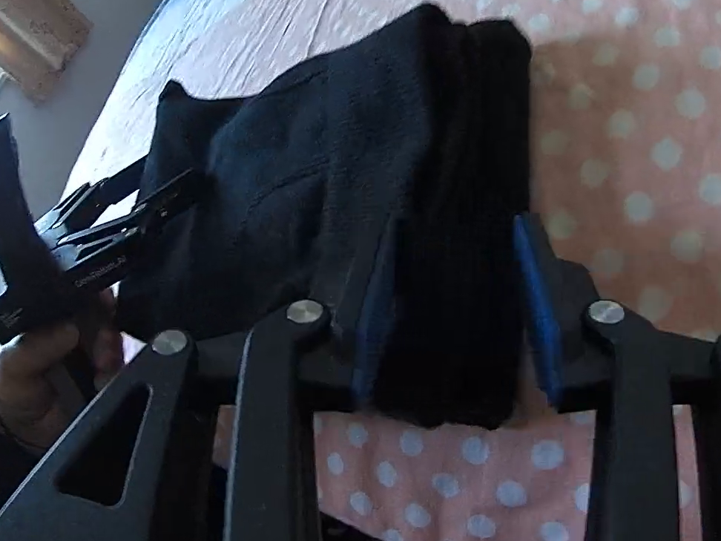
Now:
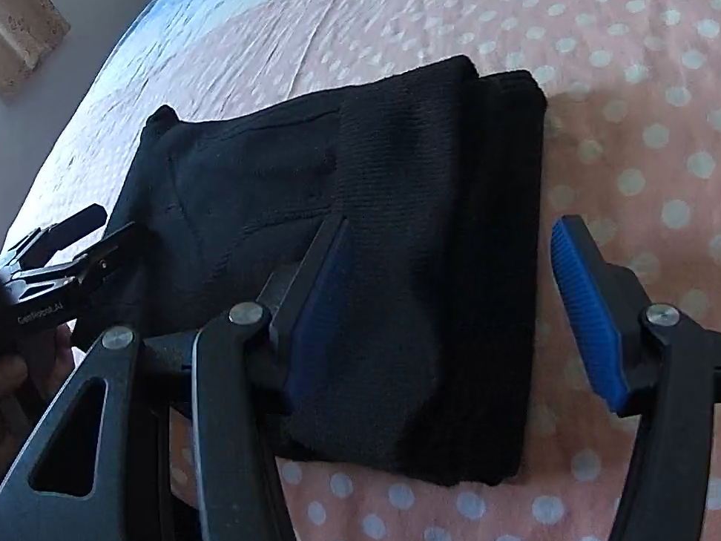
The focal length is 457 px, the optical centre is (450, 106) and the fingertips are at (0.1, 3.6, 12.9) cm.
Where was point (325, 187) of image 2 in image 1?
[321, 145]
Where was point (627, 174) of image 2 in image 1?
[617, 117]
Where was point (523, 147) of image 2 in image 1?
[504, 93]
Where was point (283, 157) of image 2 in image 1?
[285, 121]
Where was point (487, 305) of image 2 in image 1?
[481, 248]
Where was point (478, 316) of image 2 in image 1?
[472, 259]
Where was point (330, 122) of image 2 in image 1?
[321, 82]
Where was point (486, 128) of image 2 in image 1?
[460, 75]
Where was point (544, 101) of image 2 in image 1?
[529, 48]
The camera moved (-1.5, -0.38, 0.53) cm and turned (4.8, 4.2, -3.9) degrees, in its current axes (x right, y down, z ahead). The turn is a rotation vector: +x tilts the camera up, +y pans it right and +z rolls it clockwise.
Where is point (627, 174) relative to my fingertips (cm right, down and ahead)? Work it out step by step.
In image 1: (617, 117)
Lens distortion: too large to triangulate
Depth ≈ 14.8 cm
Right of the camera ≈ 6.1 cm
Down from the camera ≈ 2.4 cm
From the fingertips = (right, down, depth) - fingertips = (6.1, 2.4, 14.8) - (0.1, 3.6, 12.9) = (6.0, -1.2, 1.9) cm
Is that point where the fingertips would close? no
